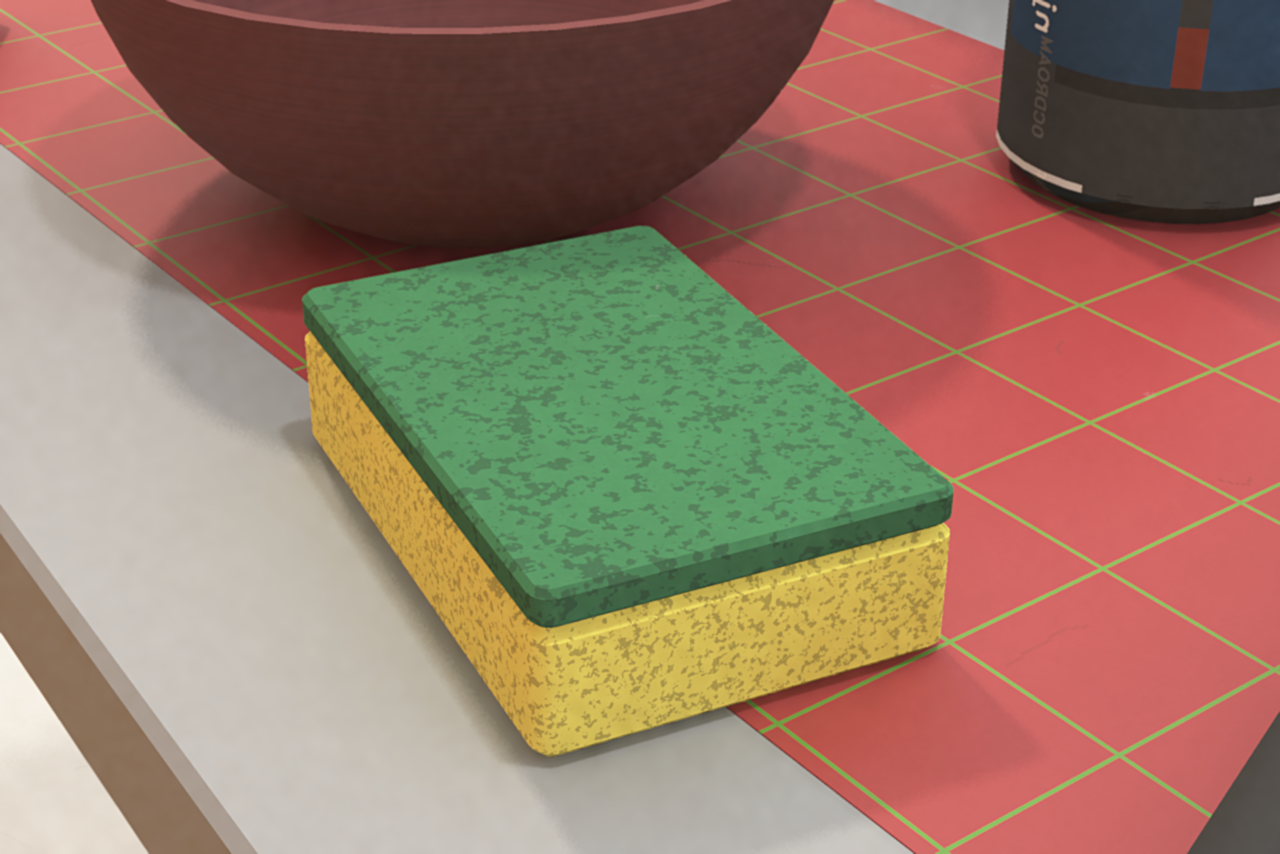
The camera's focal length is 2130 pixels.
> How far into the scene is the bowl @ x=464, y=102, counting from the camera?
The depth is 0.365 m.
> Estimate the distance from the camera to the sponge @ x=622, y=484.
It's roughly 0.291 m from the lens.
> how far apart the spot at pixel x=641, y=379 and the spot at pixel x=266, y=199
Roughly 0.153 m in a straight line.
> How far is the spot at pixel x=266, y=199 from me, looking through this camera?
0.444 m.
> Along the viewing direction, how far away is the spot at pixel x=520, y=325?
Roughly 0.333 m from the viewpoint.
> How far off is the bowl @ x=464, y=102 from the sponge @ x=622, y=484?
About 0.101 m apart.
